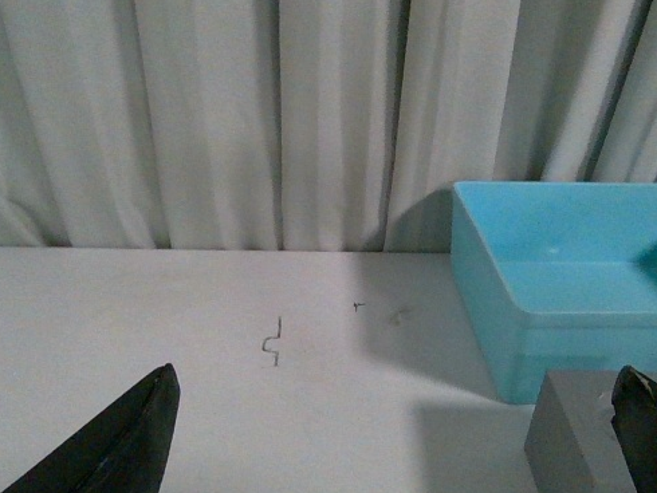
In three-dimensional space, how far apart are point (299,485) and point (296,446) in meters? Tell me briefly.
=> roughly 0.034 metres
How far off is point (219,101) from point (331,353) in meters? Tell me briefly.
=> 0.271 metres or so.
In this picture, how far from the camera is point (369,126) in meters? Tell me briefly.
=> The camera is 0.554 metres from point (369,126).
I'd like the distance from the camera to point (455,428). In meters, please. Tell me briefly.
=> I'd say 0.415 metres.
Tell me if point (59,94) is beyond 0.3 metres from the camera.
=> yes
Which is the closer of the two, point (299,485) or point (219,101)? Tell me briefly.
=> Point (299,485), it seems.
